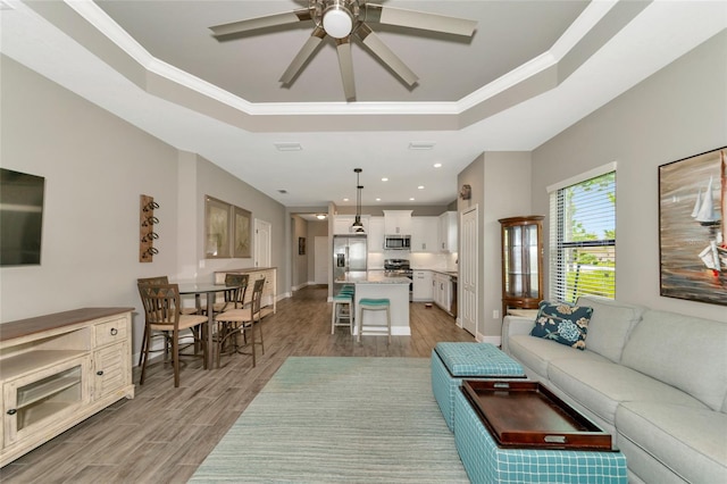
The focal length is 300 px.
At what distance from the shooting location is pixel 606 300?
274cm

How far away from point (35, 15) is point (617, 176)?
466 centimetres

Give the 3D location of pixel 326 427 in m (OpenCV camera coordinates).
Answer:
(-0.28, 1.40, 2.25)

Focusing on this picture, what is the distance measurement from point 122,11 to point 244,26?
4.30 ft

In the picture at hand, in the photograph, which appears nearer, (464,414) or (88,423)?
(464,414)

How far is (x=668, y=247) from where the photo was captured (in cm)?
229

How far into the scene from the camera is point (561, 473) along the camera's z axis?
131cm

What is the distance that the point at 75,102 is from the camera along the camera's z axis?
2.77 metres

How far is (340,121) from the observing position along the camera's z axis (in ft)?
11.8

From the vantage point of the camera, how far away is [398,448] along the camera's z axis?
6.63 feet

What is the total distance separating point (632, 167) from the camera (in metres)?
2.63

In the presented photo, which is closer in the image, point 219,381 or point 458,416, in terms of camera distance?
point 458,416

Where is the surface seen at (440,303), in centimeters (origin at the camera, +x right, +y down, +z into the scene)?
(186, 151, 723)

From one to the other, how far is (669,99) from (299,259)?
9943 millimetres

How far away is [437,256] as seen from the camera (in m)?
8.73

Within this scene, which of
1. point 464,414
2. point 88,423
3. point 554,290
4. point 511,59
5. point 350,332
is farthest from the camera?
point 350,332

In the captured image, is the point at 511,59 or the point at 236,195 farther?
the point at 236,195

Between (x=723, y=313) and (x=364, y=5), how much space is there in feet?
9.66

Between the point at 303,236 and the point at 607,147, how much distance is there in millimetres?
10032

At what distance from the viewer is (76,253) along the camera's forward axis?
9.12 feet

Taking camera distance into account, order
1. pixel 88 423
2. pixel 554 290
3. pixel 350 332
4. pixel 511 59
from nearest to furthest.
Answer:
pixel 88 423 < pixel 511 59 < pixel 554 290 < pixel 350 332

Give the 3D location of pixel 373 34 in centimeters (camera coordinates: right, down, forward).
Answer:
(6, -121, 174)

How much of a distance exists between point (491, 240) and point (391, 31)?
3.02 metres
